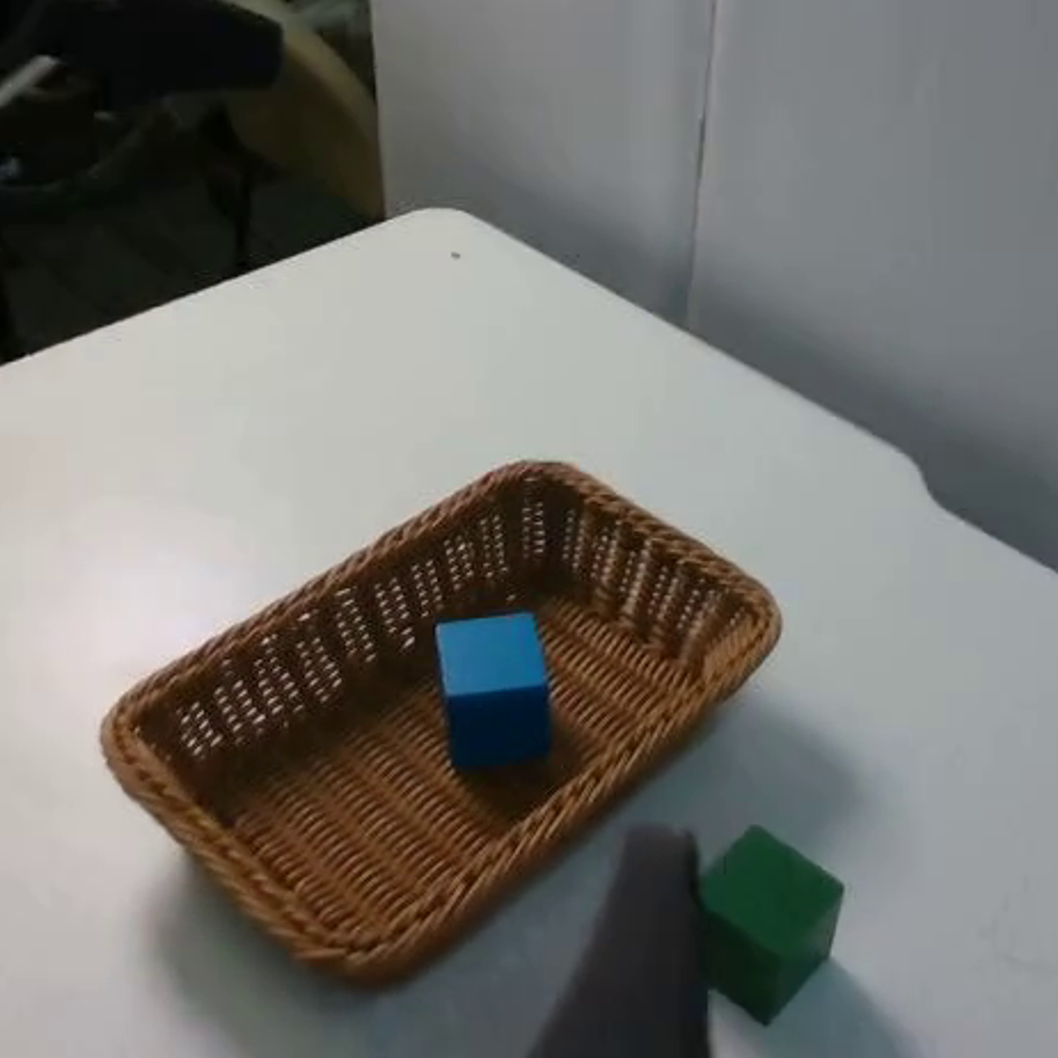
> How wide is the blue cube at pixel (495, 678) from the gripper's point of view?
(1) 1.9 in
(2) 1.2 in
1
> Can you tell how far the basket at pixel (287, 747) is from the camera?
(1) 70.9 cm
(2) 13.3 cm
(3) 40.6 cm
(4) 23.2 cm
1
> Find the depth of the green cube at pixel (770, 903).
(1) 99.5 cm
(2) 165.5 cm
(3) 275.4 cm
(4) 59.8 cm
4
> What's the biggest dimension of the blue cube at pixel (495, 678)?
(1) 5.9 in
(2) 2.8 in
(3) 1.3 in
2
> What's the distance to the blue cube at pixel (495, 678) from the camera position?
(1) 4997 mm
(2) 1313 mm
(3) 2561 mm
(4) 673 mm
4
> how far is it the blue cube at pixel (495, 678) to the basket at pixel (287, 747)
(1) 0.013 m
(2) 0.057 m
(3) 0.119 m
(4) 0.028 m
3
